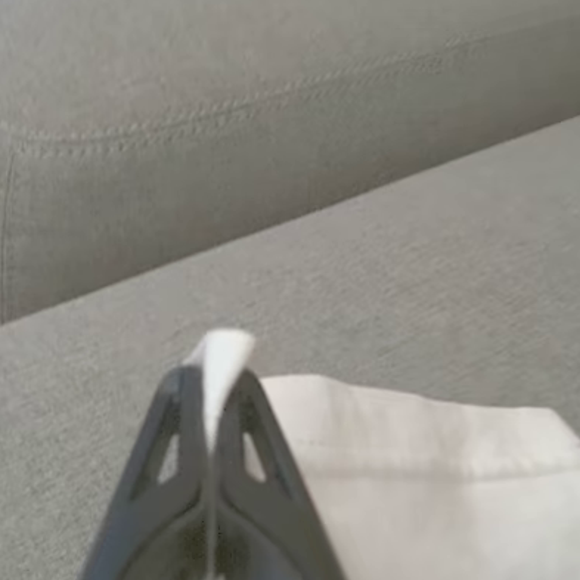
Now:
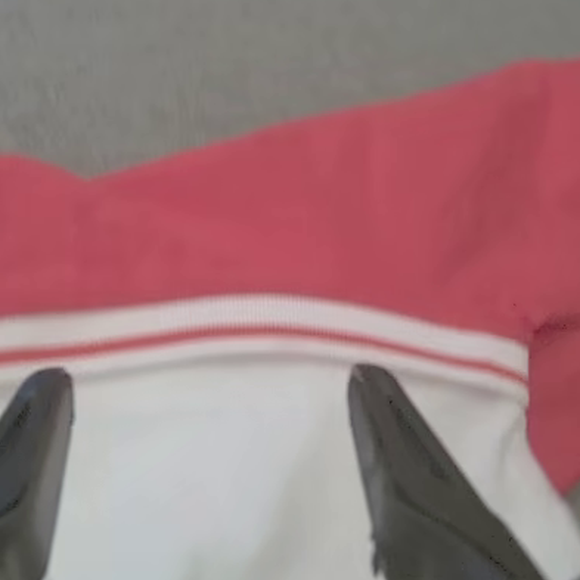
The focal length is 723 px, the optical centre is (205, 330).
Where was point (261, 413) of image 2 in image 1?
out of view
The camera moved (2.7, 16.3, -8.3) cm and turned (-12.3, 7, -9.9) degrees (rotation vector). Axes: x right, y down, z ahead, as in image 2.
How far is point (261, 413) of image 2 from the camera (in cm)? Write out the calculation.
In image 1: out of view, so can't triangulate
Depth: about 18.3 cm
